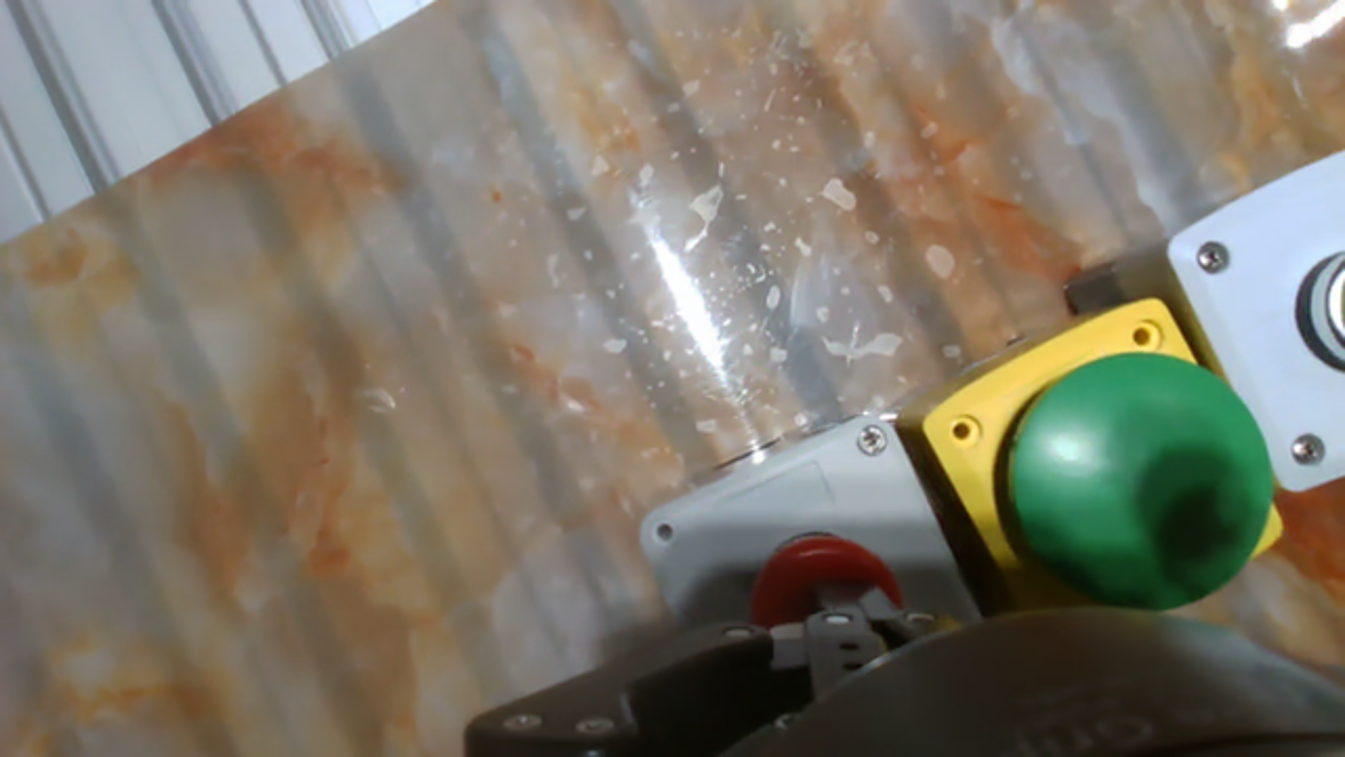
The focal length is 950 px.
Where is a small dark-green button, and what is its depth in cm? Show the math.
Location: (1142, 482)
Endpoints: (1016, 513), (1265, 451)
Size in the image = sqrt((1265 - 1016)^2 + (513 - 451)^2) = 257 px
Physical size ≈ 5.9 cm
Depth = focal length * physical size / size in the image = 950 * 5.9 / 257 = 21.8 cm
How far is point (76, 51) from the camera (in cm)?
32.0
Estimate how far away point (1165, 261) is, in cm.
24.2
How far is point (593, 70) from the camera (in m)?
0.315
